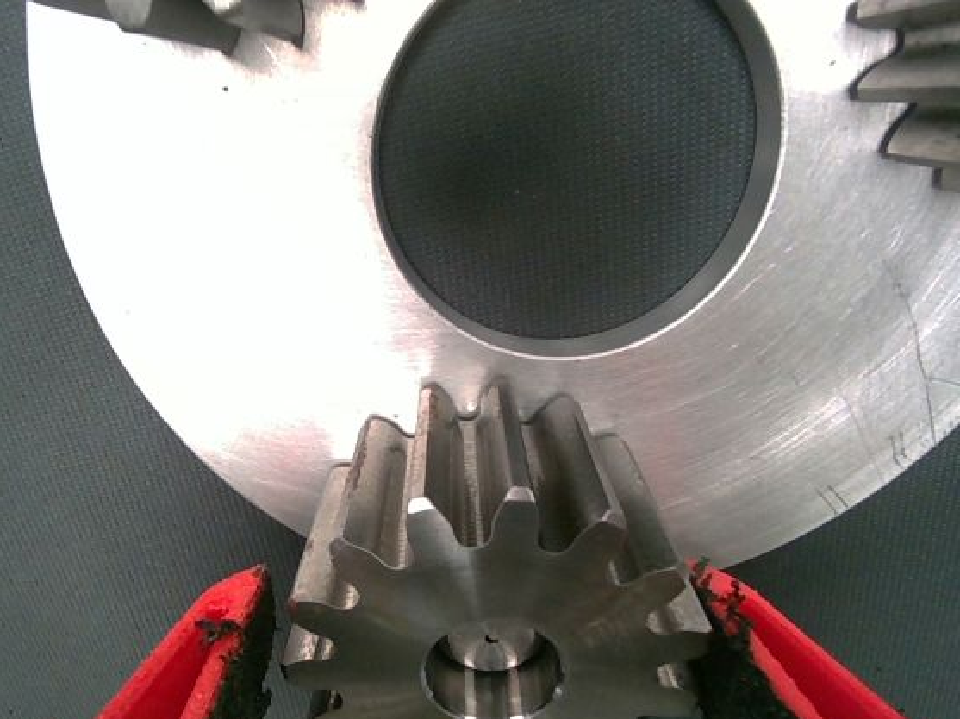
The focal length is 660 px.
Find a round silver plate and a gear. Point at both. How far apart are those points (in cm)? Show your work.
Round silver plate: at (793, 378), depth: about 9.6 cm
Gear: at (490, 625), depth: about 7.7 cm
Offset across the image: about 5.5 cm
Depth offset = 9.6 - 7.7 = 1.9 cm
Straight-line distance = sqrt(offset across the image^2 + depth offset^2) = sqrt(5.5^2 + 1.9^2) = 5.8 cm
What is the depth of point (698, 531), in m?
0.108
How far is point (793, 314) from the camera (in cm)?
9.3
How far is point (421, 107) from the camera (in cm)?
8.8
